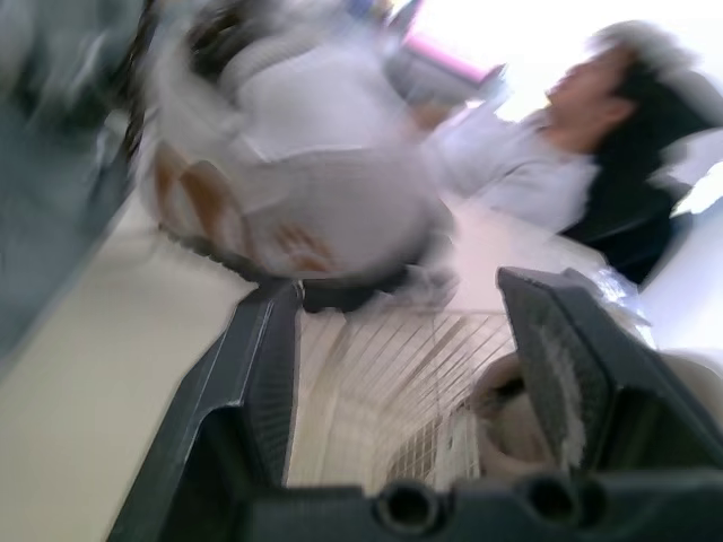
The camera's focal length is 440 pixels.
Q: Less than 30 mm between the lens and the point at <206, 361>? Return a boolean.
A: false
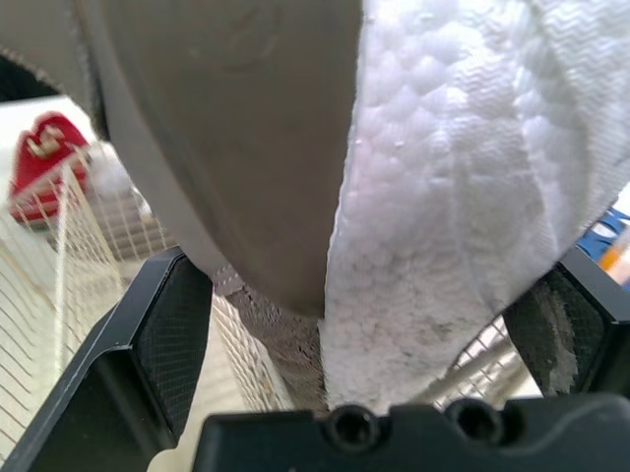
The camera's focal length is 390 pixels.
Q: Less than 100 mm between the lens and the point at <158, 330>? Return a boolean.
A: true
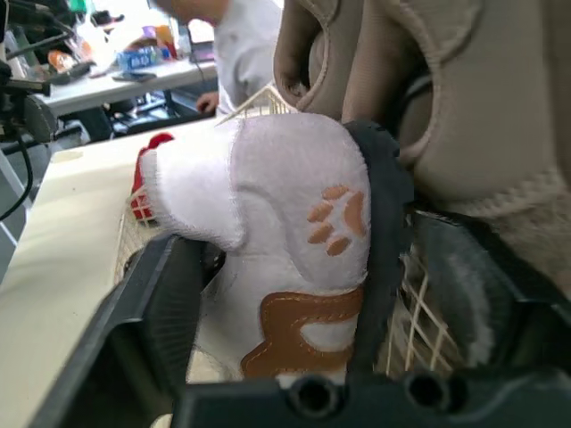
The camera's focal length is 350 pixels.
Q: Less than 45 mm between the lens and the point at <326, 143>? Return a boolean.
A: false
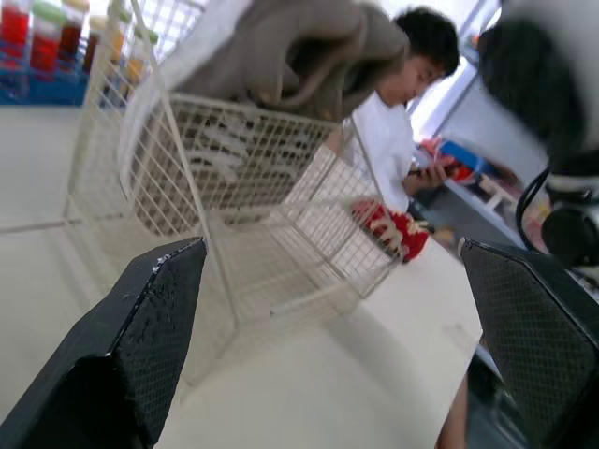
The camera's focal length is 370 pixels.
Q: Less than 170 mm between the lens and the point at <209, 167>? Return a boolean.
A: false
